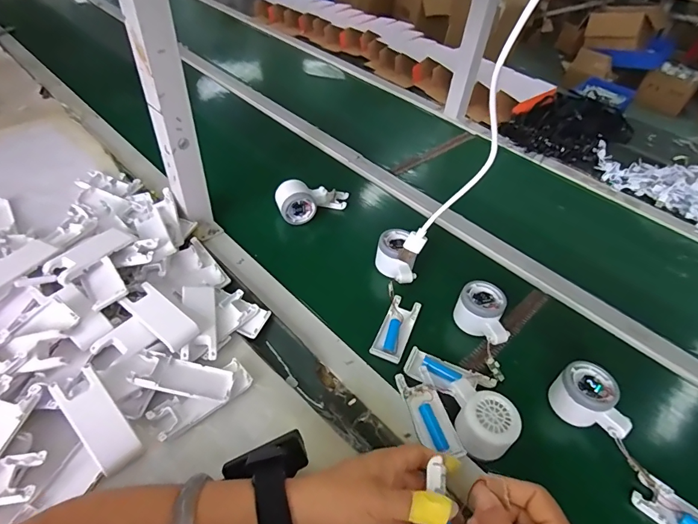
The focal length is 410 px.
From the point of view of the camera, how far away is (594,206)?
0.791 metres

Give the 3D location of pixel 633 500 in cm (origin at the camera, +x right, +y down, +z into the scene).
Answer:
(29.0, 24.3, 40.8)

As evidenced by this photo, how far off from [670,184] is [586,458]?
62.2cm

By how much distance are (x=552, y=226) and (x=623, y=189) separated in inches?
6.77

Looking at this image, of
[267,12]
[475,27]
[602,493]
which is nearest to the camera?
[602,493]

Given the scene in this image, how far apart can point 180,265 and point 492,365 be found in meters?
0.433

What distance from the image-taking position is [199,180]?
1.961ft

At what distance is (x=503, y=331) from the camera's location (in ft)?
1.702

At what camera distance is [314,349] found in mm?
507

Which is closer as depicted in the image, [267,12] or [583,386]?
[583,386]

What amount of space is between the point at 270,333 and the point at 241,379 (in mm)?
73

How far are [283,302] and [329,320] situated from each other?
28.4 cm

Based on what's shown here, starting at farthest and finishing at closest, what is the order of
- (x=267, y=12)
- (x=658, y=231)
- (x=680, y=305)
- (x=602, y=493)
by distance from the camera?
(x=267, y=12) → (x=658, y=231) → (x=680, y=305) → (x=602, y=493)

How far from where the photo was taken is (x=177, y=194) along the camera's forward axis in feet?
1.972

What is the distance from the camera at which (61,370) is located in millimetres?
426

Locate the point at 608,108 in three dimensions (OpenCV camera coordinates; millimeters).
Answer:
(669, -394, 1048)

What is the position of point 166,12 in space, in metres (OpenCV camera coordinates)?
(-0.201, -0.274, 0.455)

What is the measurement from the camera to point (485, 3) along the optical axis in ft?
2.728

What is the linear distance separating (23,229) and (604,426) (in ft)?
2.615

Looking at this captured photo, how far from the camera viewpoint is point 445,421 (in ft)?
1.451

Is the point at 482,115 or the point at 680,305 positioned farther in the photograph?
the point at 482,115

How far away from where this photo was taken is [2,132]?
30.64 inches

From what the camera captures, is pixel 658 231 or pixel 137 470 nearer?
pixel 137 470
